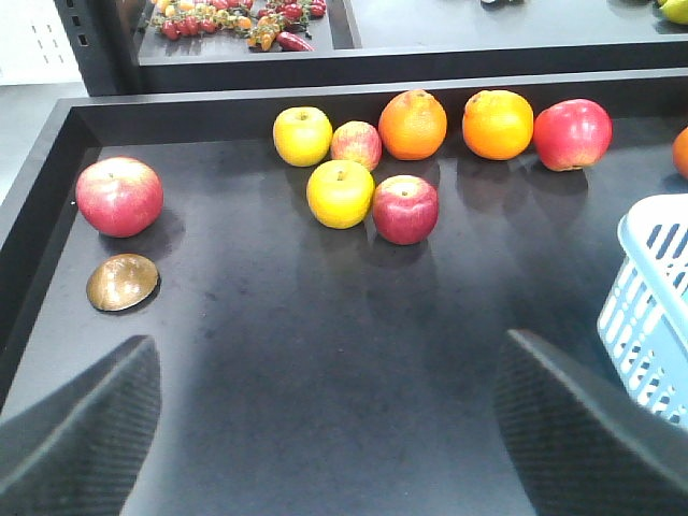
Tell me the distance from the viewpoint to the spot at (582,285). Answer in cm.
Maybe 58.7 centimeters.

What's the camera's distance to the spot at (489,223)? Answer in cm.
Approximately 65.7 centimeters.

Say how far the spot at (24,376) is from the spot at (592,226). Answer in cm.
63.8 centimeters

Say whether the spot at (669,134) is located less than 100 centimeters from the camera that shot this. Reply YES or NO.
YES.

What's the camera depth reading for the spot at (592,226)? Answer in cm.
Roughly 65.2 centimeters from the viewpoint.

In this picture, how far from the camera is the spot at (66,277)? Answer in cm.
Around 59.2 centimeters.

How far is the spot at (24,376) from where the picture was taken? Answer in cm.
Estimated at 50.5 centimeters.

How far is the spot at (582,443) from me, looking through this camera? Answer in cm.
I'd estimate 8.6 centimeters.

